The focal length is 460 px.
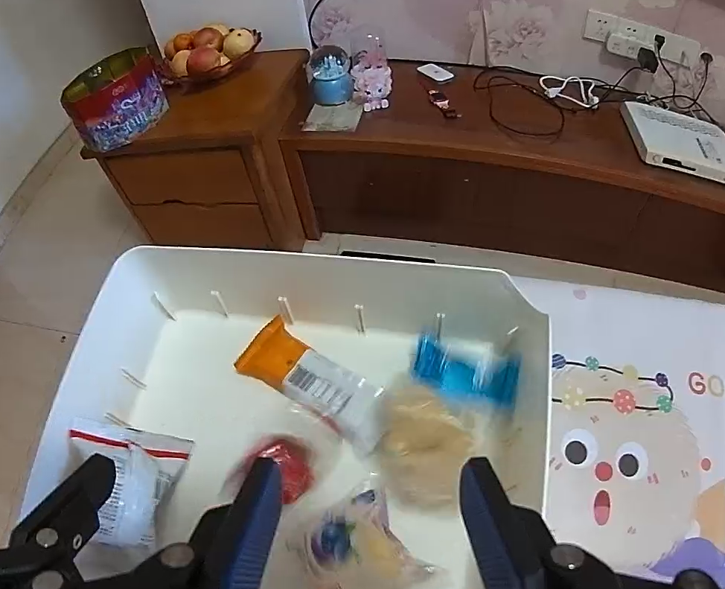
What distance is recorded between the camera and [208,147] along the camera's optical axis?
35.13 inches

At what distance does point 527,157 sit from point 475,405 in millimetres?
759

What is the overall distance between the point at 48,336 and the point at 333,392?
1357 mm

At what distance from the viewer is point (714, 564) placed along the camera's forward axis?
0.706 ft

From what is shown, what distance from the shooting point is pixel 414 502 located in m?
0.276

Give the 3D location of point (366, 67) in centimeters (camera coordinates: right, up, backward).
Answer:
(0.8, 57.3, -104.5)

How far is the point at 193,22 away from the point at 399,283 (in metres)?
1.152

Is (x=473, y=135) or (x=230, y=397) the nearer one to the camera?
(x=230, y=397)

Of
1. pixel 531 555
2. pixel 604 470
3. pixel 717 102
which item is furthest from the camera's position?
pixel 717 102

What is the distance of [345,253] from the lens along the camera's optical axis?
126.1 cm

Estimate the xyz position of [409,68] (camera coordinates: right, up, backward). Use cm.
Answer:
(12.6, 62.5, -114.2)

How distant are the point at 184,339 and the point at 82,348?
101 mm

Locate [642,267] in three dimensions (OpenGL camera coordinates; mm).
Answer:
(769, 95, -1090)

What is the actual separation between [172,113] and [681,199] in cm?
118.4

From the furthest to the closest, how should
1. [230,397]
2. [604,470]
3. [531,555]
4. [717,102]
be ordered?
[717,102], [230,397], [604,470], [531,555]

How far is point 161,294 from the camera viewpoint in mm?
357

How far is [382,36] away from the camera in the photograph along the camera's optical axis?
1.121 metres

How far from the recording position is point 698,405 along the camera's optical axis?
0.944 ft

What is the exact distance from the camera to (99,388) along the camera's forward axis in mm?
293

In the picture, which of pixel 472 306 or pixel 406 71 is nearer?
pixel 472 306

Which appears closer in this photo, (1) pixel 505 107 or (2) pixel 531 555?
(2) pixel 531 555

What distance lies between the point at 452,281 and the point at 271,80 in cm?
89.0

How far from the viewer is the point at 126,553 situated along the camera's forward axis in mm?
256
